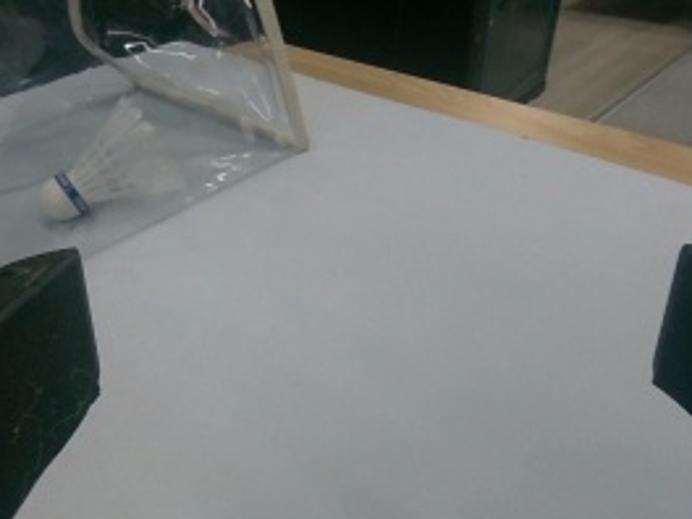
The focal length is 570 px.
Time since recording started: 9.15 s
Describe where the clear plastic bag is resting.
The clear plastic bag is resting on the white tabletop.
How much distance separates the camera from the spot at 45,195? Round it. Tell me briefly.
It's roughly 0.34 m from the lens.
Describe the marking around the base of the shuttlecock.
A blue band with small pale markings runs around the shuttlecock's base.
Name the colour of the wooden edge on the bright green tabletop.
The tabletop is white rather than bright green, and its wooden edge is light brown.
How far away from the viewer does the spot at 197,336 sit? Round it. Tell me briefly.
About 0.26 m from the camera.
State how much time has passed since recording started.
9.15 s
